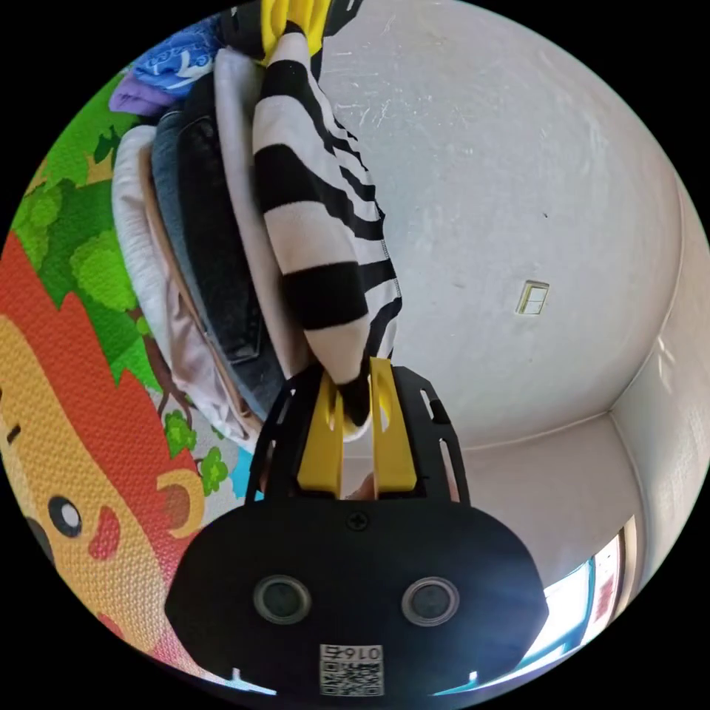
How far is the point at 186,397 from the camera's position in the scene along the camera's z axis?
32.5cm
